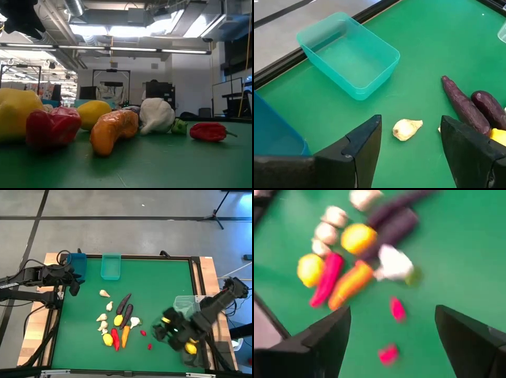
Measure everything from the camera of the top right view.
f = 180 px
how much further forward from the fingertips to the garlic bulb at (406, 128) 17.7 cm
